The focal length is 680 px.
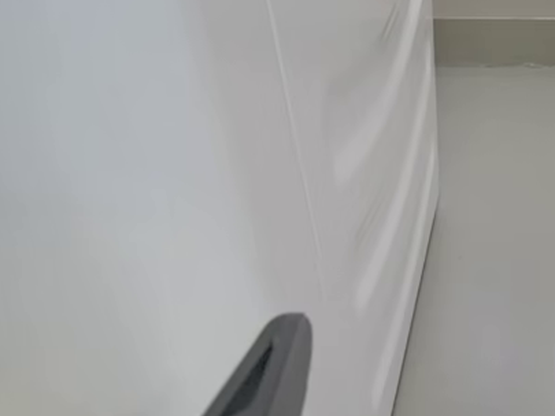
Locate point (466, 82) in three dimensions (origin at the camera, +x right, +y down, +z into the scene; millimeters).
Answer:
(257, -173, 893)

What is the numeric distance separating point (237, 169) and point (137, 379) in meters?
0.137

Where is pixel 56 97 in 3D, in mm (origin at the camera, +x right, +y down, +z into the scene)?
(-65, -33, 222)

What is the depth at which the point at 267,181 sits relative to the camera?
24.7 centimetres

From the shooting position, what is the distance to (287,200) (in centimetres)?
26.4

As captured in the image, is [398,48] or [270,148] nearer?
[270,148]

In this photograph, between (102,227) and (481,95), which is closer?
(102,227)

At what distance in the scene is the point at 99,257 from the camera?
0.267 meters

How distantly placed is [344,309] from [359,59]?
13.1cm

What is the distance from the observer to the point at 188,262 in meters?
0.253

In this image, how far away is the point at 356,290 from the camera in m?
0.380

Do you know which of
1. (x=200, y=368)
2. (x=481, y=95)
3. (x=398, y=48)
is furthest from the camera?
(x=481, y=95)

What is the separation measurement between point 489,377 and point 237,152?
1.276 ft

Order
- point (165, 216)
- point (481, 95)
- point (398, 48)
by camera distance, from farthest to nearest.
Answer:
point (481, 95) > point (398, 48) > point (165, 216)

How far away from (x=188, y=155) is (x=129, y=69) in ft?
0.101

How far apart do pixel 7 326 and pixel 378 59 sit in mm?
230

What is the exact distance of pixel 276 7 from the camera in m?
0.238

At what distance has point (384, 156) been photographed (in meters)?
0.418

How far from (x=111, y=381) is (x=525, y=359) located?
0.353 metres

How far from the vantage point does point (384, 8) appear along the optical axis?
0.388 metres

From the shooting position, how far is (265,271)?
25.2 cm

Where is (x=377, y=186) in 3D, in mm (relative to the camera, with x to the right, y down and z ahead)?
(61, -13, 409)

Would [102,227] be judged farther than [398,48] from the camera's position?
No
